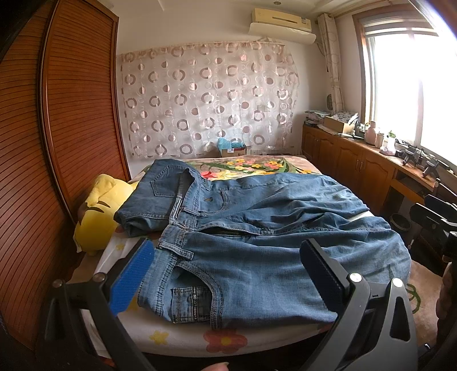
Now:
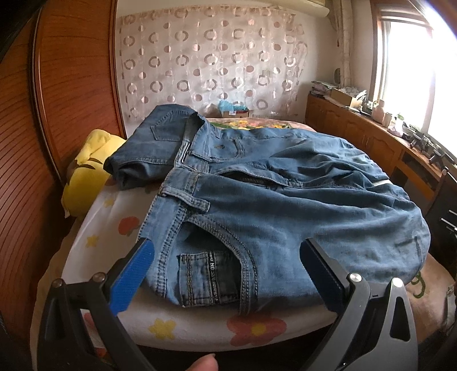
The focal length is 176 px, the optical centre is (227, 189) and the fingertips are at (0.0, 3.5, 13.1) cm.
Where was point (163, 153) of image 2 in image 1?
[161, 209]
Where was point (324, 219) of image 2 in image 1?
[287, 261]
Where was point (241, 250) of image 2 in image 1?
[214, 286]
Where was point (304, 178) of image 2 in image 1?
[275, 226]
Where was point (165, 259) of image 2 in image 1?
[162, 291]
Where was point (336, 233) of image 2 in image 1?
[296, 272]
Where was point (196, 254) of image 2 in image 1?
[184, 288]
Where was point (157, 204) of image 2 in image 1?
[156, 254]
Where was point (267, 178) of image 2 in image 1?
[241, 230]
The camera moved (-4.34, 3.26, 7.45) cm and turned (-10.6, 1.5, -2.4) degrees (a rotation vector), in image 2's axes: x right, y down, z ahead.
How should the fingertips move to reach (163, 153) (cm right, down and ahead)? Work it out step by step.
Match in image 1: (161, 209)
Lens distortion: too large to triangulate
Depth ~ 28.8 cm
Right of the camera ~ -11.0 cm
Down from the camera ~ -6.3 cm
Offset = (right, down, depth) - fingertips = (-11.0, -6.3, 28.8) - (0.0, 3.5, 13.1) = (-11.0, -9.8, 15.7) cm
Between the fingers? no
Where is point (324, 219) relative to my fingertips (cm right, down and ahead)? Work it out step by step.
Match in image 1: (287, 261)
Lens distortion: too large to triangulate
Depth ~ 21.1 cm
Right of the camera ~ 13.2 cm
Down from the camera ~ 4.1 cm
Offset = (right, down, depth) - fingertips = (13.2, 4.1, 21.1) - (0.0, 3.5, 13.1) = (13.2, 0.6, 8.0) cm
Between the fingers? no
